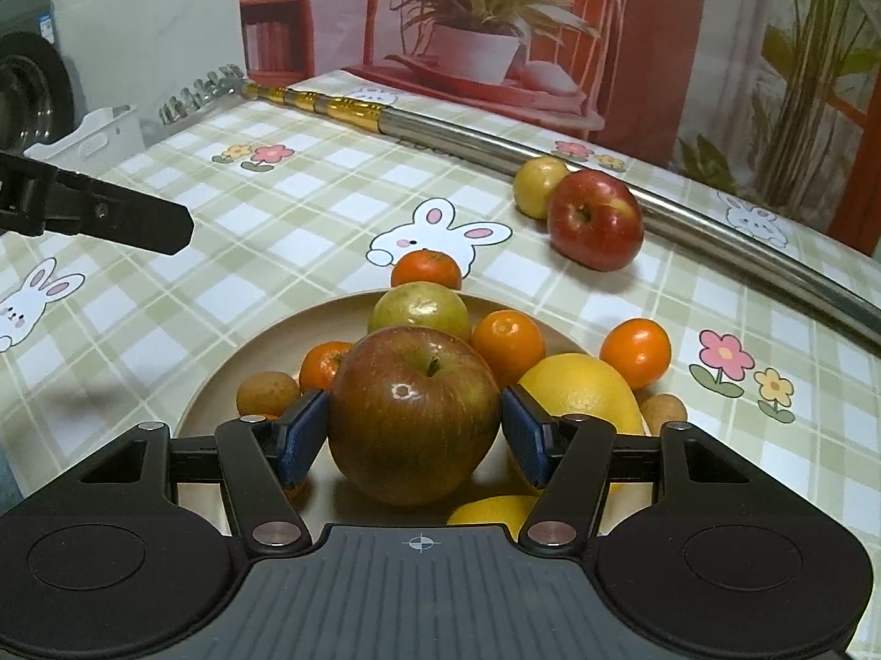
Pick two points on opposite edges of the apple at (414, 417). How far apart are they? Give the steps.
Actual span ≈ 5.3 cm
Endpoints: (409, 505), (420, 326)
Span in pixels = √((420 − 409)² + (505 − 326)²) = 179 px
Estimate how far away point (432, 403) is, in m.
0.12
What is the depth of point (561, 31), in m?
0.60
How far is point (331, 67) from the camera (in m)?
0.84
